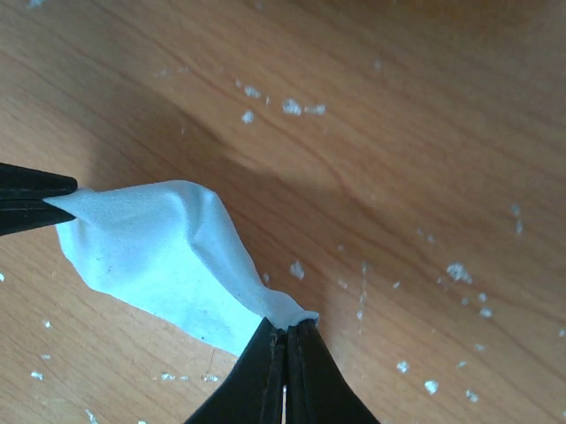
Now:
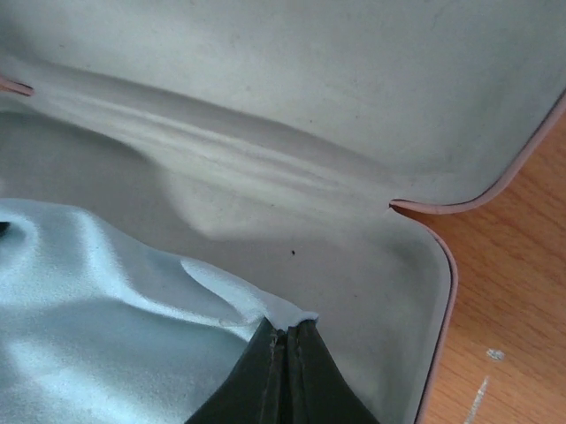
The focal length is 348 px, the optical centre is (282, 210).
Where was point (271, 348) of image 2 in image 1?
on the gripper
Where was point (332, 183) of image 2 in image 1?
out of view
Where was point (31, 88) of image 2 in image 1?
out of view
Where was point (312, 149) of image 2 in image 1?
out of view
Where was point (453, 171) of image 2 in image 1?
out of view
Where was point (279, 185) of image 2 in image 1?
out of view
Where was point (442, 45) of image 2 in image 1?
out of view
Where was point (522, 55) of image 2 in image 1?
out of view
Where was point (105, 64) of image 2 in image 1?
out of view
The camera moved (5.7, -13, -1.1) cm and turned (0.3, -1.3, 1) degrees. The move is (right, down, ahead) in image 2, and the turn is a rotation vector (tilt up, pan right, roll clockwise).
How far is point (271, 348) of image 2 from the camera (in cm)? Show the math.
Same point in image 1: it moves with the camera, so can't triangulate
Depth ≈ 7.3 cm
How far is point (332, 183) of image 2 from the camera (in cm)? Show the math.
Same point in image 1: out of view, so can't triangulate
Depth ≈ 8.4 cm
